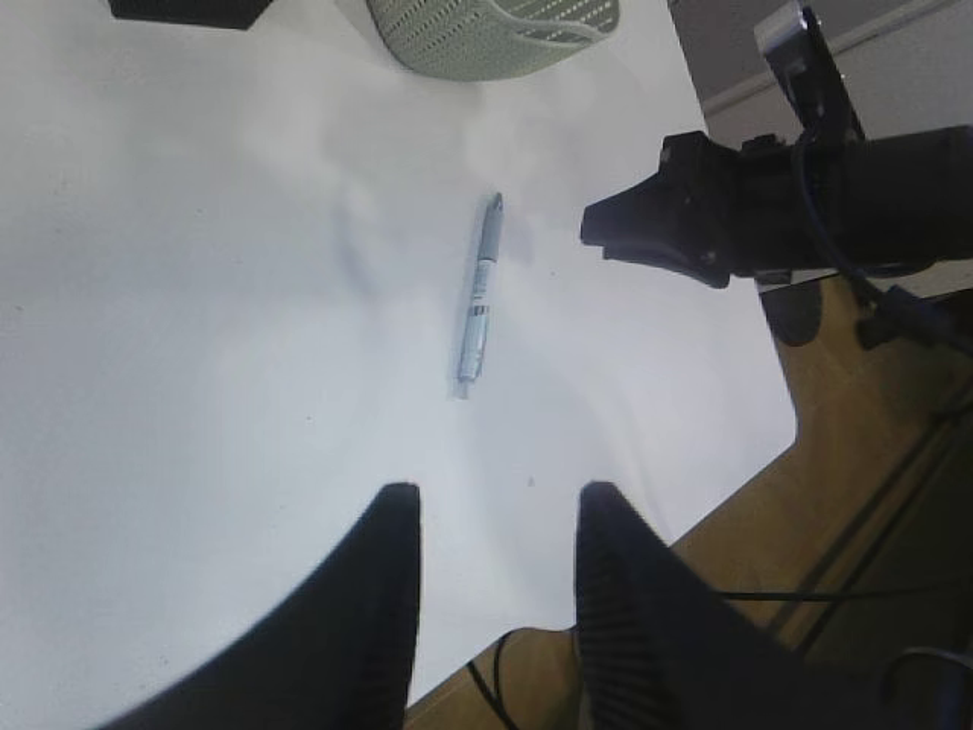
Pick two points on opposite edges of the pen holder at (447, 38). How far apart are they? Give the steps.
Real span ≈ 14.1 cm
Edges: (383, 40), (599, 40)
Span in the image = 599 - 383 = 216 px
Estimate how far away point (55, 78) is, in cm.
33.7
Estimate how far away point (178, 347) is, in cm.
34.6
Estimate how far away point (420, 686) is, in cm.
39.7
